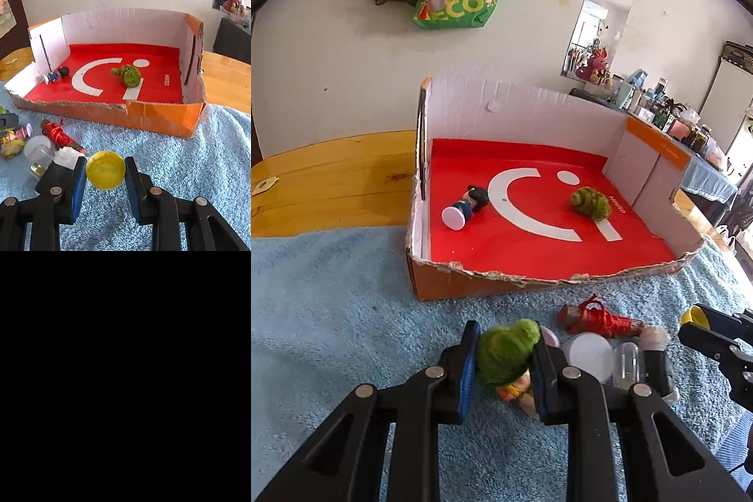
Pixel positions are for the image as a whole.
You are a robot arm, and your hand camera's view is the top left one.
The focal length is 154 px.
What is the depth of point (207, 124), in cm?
16.6
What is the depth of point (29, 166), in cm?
16.3
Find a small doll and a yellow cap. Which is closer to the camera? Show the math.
Small doll: pixel (20, 133), depth: about 18.8 cm
Yellow cap: pixel (105, 171), depth: about 11.0 cm
Comparison: 11.0 < 18.8
Answer: yellow cap
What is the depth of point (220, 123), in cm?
16.3
